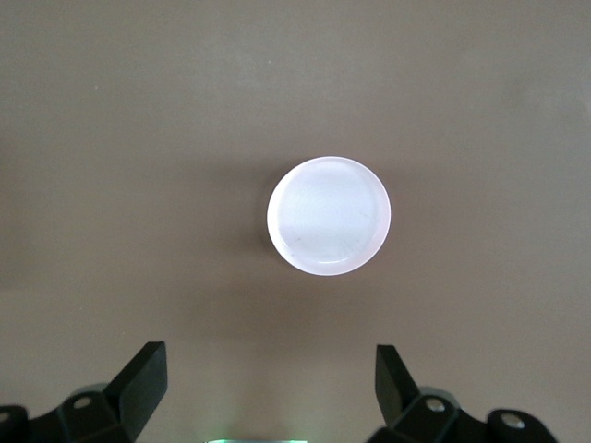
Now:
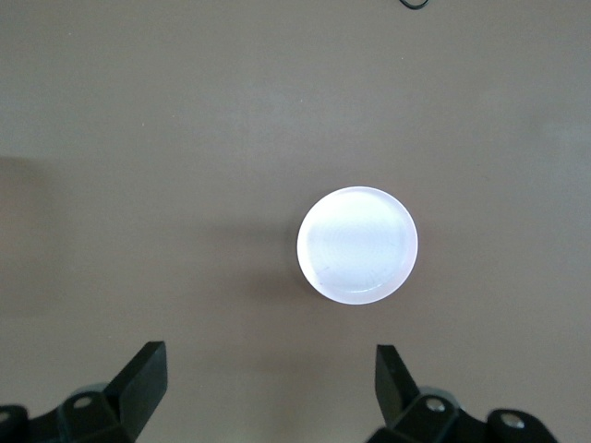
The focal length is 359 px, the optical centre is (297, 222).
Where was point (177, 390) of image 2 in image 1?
hidden
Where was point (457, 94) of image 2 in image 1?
[437, 56]
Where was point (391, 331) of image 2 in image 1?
[362, 300]
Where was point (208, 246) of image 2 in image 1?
[175, 219]
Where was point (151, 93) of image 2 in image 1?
[103, 51]
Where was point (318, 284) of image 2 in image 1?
[289, 256]
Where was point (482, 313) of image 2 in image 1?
[452, 281]
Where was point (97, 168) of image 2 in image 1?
[49, 136]
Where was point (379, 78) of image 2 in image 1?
[354, 37]
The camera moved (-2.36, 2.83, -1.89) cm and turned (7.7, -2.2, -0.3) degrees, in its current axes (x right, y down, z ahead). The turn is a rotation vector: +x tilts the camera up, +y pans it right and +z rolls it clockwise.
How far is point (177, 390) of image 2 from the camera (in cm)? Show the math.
Match in image 1: hidden, so can't triangulate
Depth by eye: about 59.6 cm
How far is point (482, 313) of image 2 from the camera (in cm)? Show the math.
Match in image 1: (452, 281)
Lens distortion: small
Without the rotation = (452, 281) rotated by (-7.7, 2.2, 0.3) degrees = (474, 334)
Parallax in y = 334 - 313 = 21 px
Pixels from centre = 334 - 222 = 112 px
Depth = (focal length * move down - pixels from centre * move ahead) / parallax = (359 * 2.83 - 112 * (-1.89)) / 21 = (1015.97 - (-211.68)) / 21 = 1227.65 / 21 = 58.5 cm
